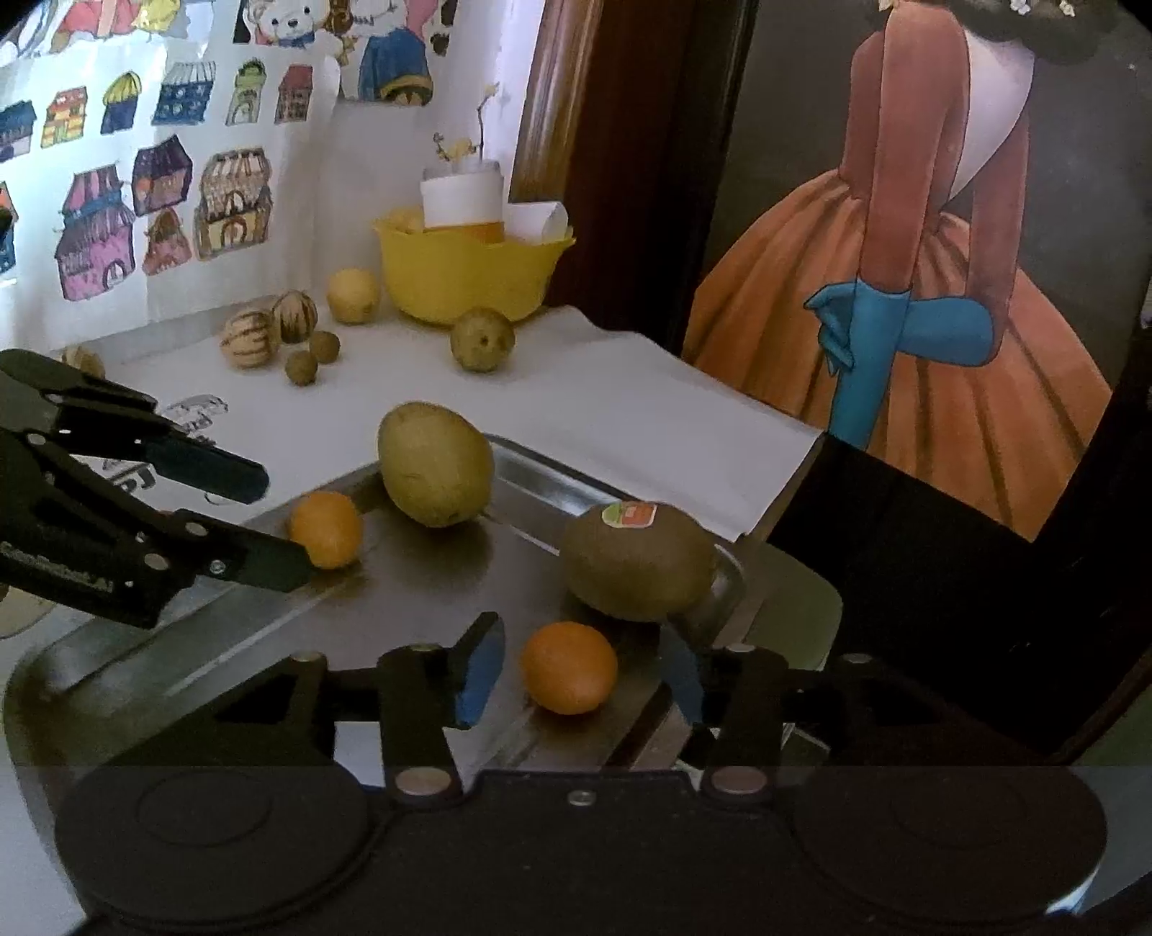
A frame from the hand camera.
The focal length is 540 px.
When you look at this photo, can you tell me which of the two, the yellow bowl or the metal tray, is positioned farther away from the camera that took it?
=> The yellow bowl
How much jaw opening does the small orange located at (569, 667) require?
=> 3.3cm
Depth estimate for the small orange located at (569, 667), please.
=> 17.2cm
